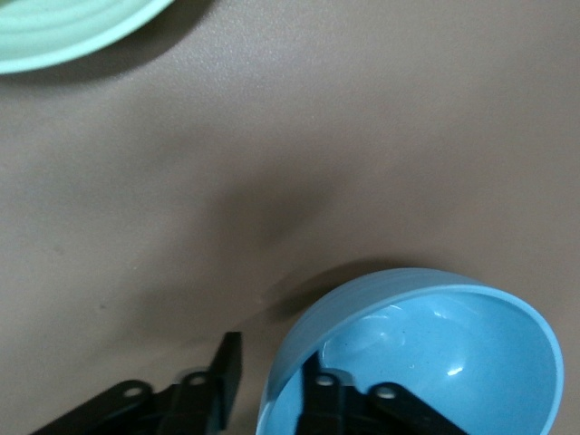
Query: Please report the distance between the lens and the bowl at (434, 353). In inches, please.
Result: about 7.4 in
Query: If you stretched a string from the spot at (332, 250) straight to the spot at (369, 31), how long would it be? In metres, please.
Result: about 0.098 m
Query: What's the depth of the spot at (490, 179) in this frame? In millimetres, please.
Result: about 175 mm
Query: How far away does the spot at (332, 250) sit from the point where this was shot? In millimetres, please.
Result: about 172 mm
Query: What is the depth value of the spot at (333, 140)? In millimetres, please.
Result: about 156 mm
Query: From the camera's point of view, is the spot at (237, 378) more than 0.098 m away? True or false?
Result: true
